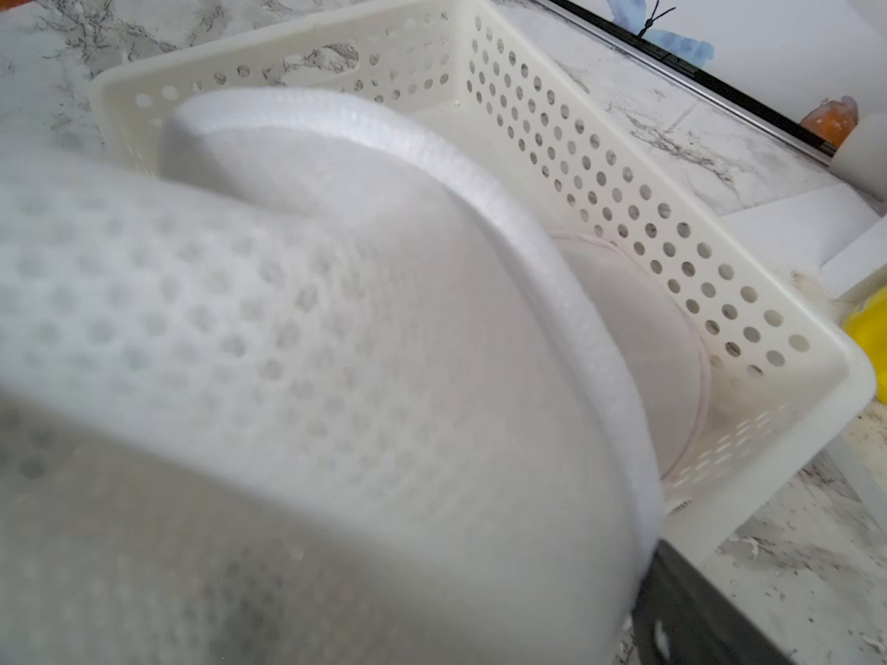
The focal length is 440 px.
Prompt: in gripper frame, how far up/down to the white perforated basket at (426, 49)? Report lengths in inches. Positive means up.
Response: 4.2

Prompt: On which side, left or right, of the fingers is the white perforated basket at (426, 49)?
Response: left

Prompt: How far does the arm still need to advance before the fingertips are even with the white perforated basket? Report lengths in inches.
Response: 12.6

